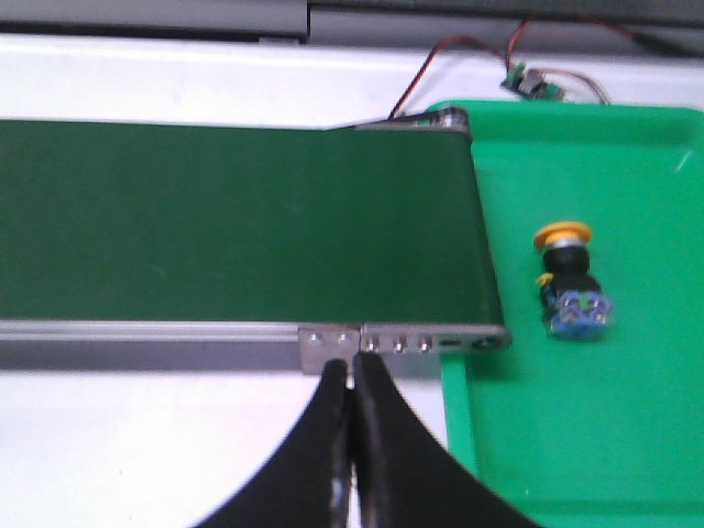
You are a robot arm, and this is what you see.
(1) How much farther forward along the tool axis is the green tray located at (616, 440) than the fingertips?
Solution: 16.4cm
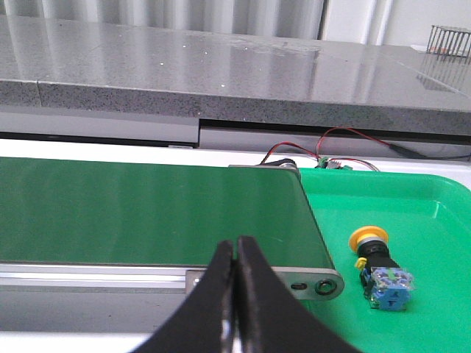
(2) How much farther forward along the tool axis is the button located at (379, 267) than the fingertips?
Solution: 17.6cm
